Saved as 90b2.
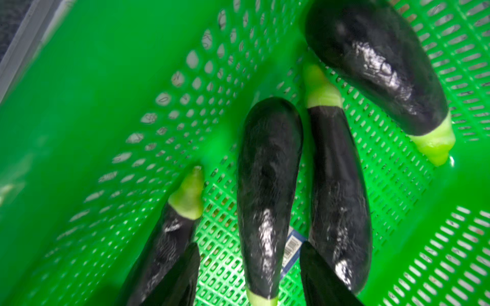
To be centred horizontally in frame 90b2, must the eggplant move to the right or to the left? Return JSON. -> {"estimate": "left"}
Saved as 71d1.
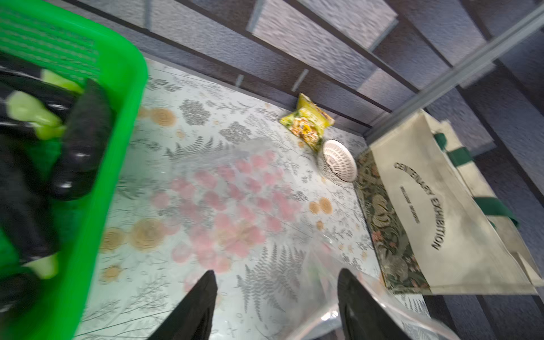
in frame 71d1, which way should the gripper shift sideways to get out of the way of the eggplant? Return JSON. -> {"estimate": "right"}
